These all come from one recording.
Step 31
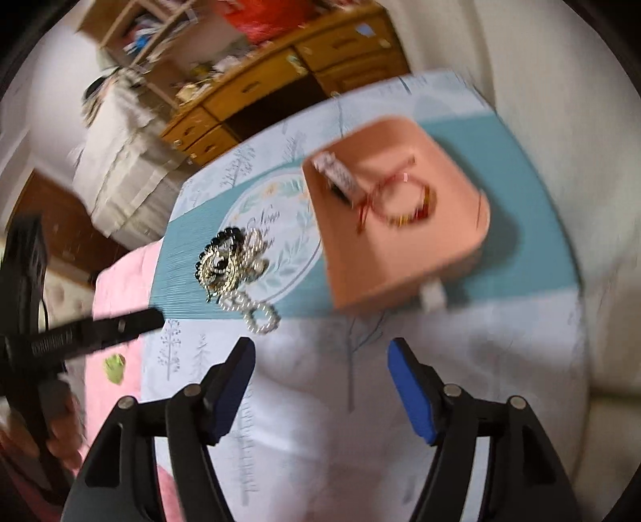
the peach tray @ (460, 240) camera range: 18.4 cm
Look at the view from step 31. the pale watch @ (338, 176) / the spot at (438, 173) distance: 9.9 cm
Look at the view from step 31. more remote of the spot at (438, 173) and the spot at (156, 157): The spot at (156, 157)
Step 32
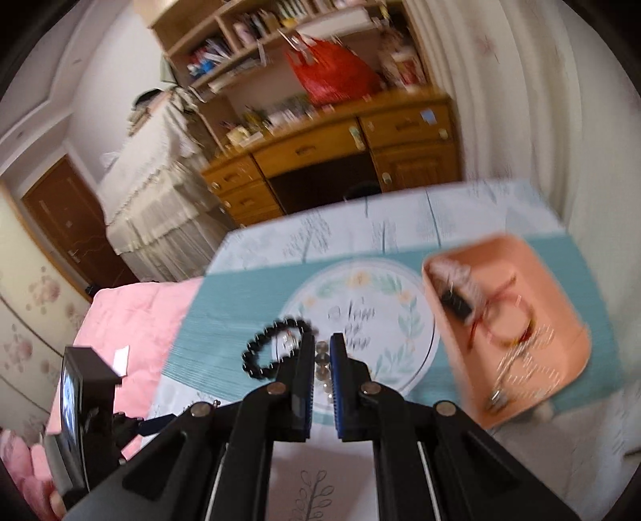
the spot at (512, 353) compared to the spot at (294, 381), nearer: The spot at (294, 381)
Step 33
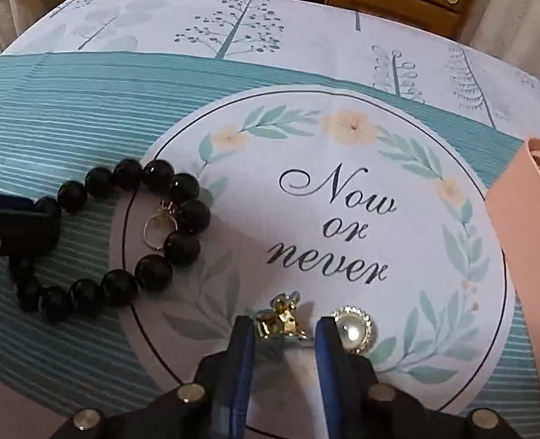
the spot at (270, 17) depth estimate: 26.8 cm
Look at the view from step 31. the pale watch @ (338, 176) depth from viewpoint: 21.0 cm
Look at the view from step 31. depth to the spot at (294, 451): 19.3 cm
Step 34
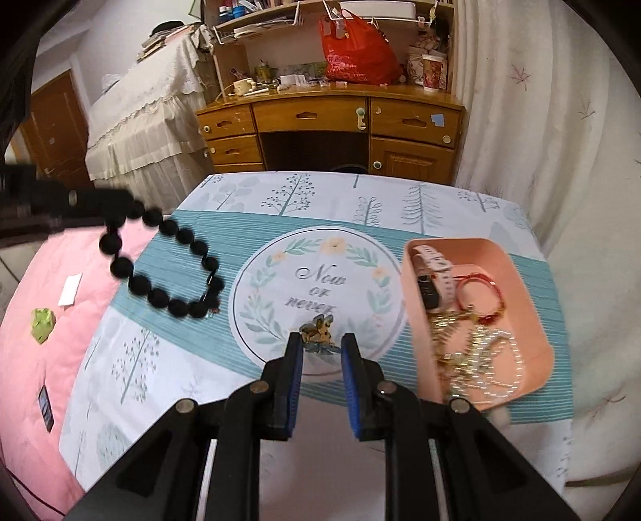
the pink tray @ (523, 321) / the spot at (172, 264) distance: 46.1 cm
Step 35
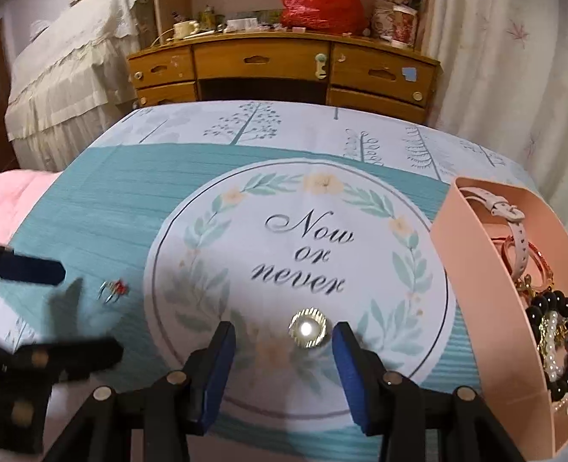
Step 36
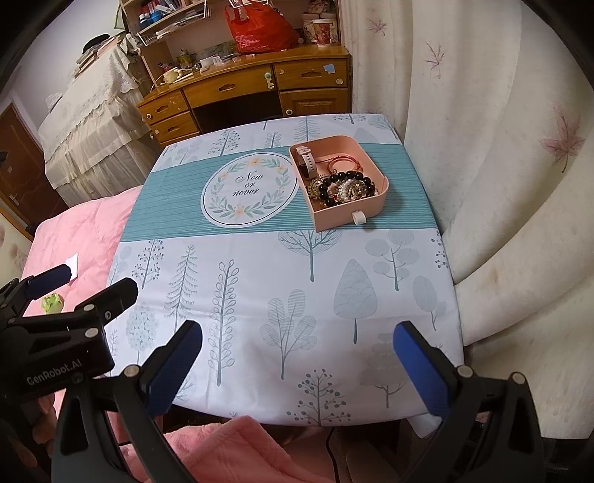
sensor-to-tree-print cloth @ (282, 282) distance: 32.1 cm
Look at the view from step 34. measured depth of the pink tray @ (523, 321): 18.8 cm
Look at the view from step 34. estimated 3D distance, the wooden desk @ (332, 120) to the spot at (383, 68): 34.0 cm
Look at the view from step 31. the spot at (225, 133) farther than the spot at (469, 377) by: 83.2 cm
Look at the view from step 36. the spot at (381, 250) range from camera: 32.3 cm
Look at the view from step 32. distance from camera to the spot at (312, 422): 22.0 cm
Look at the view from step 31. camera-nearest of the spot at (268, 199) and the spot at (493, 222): The spot at (493, 222)
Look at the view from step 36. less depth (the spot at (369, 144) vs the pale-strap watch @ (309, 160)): The pale-strap watch @ (309, 160)
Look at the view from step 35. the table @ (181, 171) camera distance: 22.1 cm
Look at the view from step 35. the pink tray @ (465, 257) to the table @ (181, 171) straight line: 23.3 cm
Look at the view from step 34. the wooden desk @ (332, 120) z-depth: 81.3 cm
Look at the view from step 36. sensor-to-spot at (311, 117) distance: 51.6 cm
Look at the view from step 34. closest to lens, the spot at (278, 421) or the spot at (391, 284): The spot at (278, 421)
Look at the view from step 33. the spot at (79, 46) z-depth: 23.7 cm
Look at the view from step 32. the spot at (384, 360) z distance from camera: 23.8 cm
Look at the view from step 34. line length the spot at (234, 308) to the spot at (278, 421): 22.0 cm
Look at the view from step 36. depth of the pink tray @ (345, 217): 33.7 cm
